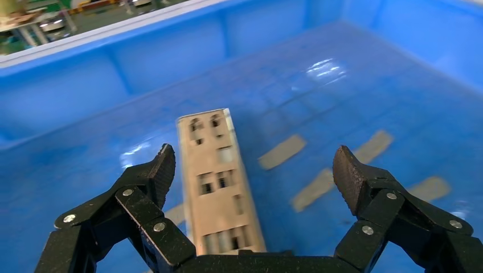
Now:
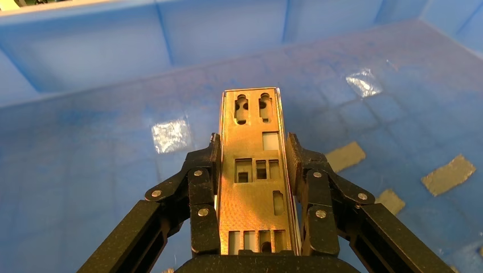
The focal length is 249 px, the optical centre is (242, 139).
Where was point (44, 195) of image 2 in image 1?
[28, 230]
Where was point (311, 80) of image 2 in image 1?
[255, 87]
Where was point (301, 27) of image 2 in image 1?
[239, 42]
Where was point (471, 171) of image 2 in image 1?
[389, 142]
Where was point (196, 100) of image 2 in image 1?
[156, 122]
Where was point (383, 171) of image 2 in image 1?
[320, 154]
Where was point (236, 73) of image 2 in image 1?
[189, 92]
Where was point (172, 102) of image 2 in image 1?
[135, 127]
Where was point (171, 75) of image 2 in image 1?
[131, 103]
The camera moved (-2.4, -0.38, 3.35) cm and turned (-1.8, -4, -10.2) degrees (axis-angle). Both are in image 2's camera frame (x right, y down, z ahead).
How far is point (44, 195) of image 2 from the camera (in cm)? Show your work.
In image 1: (28, 230)
Lens distortion: small
Without the rotation = (28, 230) rotated by (1.8, 4, 10.2) degrees = (47, 181)
Parallax in y = 181 - 195 = -14 px
Pixels from centre = 181 - 139 = 42 px
Depth = (focal length · move down - pixels from centre · move ahead) / parallax = (249 · (-0.38) - 42 · 3.35) / (-14) = (-94.62 - 140.7) / (-14) = -235.32 / (-14) = 16.8 cm
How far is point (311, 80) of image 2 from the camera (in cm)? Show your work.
In image 1: (255, 87)
Lens distortion: small
Without the rotation = (255, 87) rotated by (1.8, 4, 10.2) degrees = (282, 83)
Parallax in x = 282 - 311 = -29 px
Pixels from centre = 282 - 242 = 40 px
Depth = (focal length · move right - pixels from centre · move ahead) / parallax = (249 · (-2.4) - 40 · 3.35) / (-29) = (-597.6 - 134) / (-29) = -731.6 / (-29) = 25.2 cm
